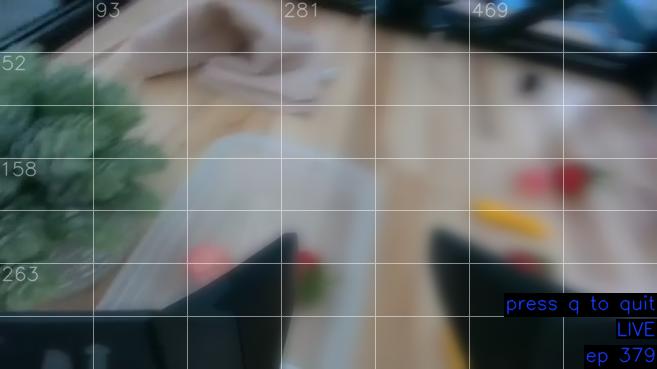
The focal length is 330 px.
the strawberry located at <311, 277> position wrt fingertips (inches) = left by 0.9 / down by 2.7 / forward by 3.2
